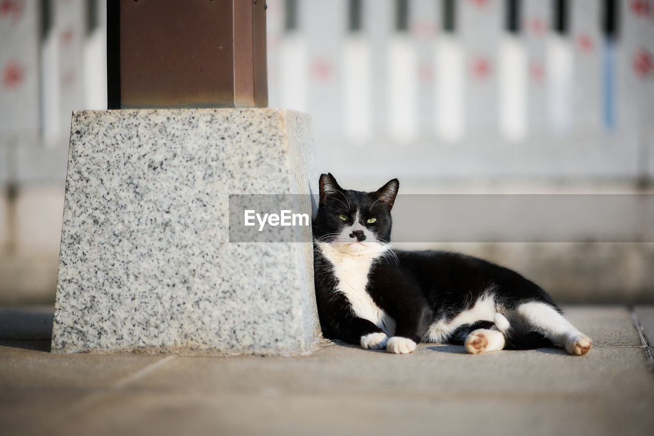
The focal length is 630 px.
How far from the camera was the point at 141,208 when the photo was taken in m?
2.49

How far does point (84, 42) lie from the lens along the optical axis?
6.33m

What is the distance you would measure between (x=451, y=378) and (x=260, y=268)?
32.6 inches

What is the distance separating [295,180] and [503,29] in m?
4.21

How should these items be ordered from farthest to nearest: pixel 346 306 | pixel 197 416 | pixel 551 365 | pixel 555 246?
pixel 555 246 > pixel 346 306 > pixel 551 365 > pixel 197 416

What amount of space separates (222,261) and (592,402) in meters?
1.38

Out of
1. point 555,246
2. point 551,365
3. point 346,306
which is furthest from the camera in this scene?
point 555,246

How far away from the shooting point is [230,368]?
219 cm

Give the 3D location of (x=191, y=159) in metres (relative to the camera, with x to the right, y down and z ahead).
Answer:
(-0.54, -0.23, 2.49)

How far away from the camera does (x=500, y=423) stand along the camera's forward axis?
5.39 feet

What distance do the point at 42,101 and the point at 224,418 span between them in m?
5.68

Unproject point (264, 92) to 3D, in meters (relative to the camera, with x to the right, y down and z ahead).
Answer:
(-0.28, -0.56, 2.79)

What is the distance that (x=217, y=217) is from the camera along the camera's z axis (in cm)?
246

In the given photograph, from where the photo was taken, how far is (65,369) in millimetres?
2203

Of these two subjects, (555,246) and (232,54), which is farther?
(555,246)

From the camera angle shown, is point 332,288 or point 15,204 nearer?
point 332,288

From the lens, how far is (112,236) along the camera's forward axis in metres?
2.49

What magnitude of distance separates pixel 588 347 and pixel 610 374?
299 millimetres

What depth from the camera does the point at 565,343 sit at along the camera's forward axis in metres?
2.50

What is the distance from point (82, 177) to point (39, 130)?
4356 millimetres

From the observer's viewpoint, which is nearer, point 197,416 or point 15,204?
point 197,416

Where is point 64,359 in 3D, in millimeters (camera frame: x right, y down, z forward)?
(-993, 535, 2373)

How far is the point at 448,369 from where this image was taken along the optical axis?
7.18 ft
